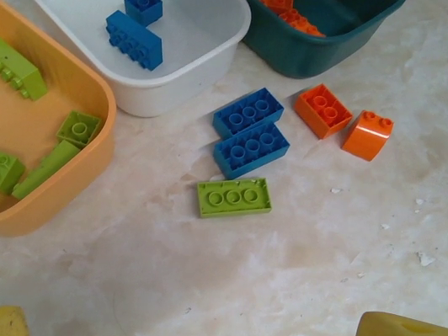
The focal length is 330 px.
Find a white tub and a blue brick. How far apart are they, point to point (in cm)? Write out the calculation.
White tub: at (200, 31), depth ~ 38.1 cm
Blue brick: at (130, 37), depth ~ 34.0 cm
Difference across the image ~ 7.8 cm
Depth difference = 38.1 - 34.0 = 4.1 cm
Straight-line distance = sqrt(difference across the image**2 + depth difference**2) = sqrt(7.8**2 + 4.1**2) = 8.8 cm
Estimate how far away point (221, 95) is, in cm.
35.5
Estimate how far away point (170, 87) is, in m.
0.29
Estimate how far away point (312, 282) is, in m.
0.28
